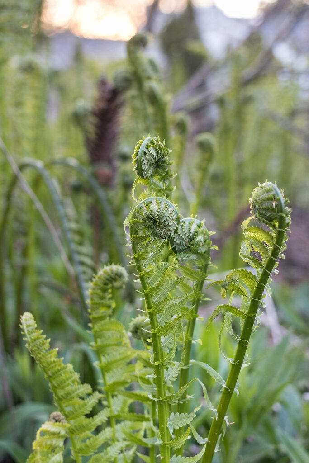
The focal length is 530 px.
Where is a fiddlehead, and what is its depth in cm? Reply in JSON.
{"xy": [193, 256], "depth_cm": 43.7}
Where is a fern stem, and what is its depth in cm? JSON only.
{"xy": [187, 355], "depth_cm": 48.9}
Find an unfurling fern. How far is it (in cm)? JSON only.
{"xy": [153, 167], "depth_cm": 42.9}
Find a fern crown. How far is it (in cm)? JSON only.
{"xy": [155, 218], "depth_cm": 39.9}
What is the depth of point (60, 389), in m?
0.47
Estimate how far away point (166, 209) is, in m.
0.40
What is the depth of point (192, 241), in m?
0.43
